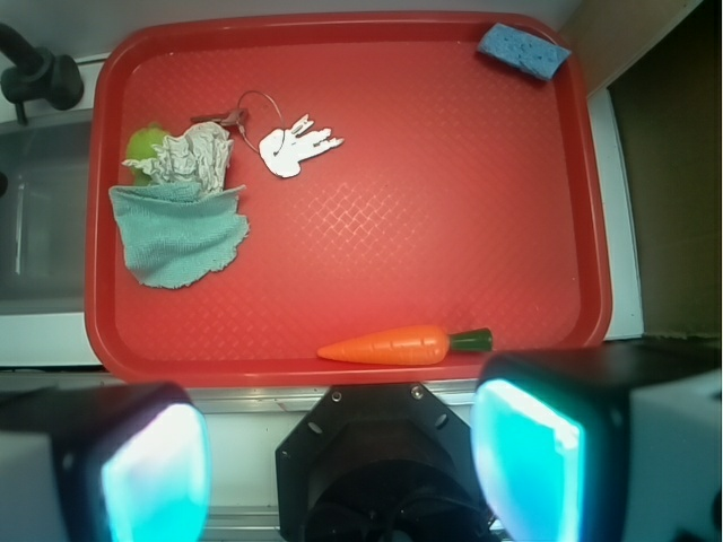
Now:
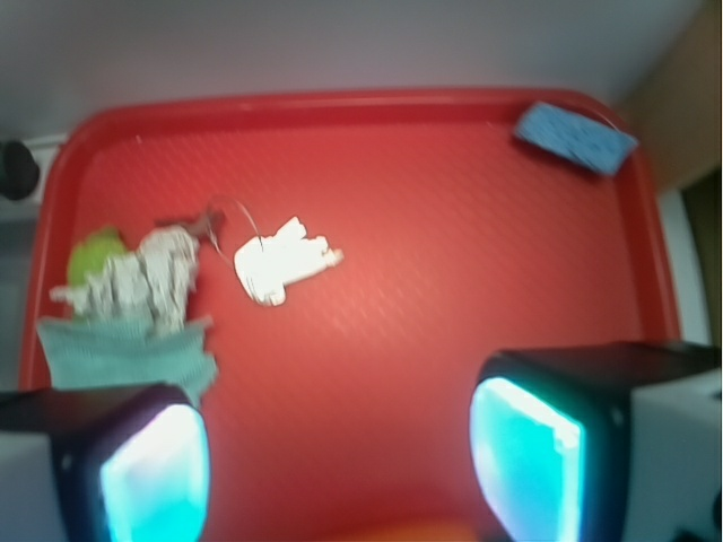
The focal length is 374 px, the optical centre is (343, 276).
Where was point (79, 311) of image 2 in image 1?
[148, 174]
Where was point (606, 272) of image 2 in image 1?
[546, 155]
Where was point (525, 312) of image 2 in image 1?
[483, 183]
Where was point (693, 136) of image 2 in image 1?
[611, 45]
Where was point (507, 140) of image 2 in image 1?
[472, 54]
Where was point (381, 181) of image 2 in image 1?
[372, 85]
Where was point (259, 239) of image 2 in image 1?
[277, 131]
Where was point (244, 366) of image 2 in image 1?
[270, 226]
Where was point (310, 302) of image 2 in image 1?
[319, 177]
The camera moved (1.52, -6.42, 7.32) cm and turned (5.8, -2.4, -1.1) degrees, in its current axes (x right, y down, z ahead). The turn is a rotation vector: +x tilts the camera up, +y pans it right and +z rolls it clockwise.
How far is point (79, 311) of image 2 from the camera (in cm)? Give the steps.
Match in image 1: (148, 174)
Lens distortion: too large to triangulate
Estimated depth ~ 19.1 cm
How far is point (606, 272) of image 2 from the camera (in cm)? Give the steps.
Match in image 1: (546, 155)
Lens distortion: too large to triangulate
Estimated depth ~ 22.9 cm
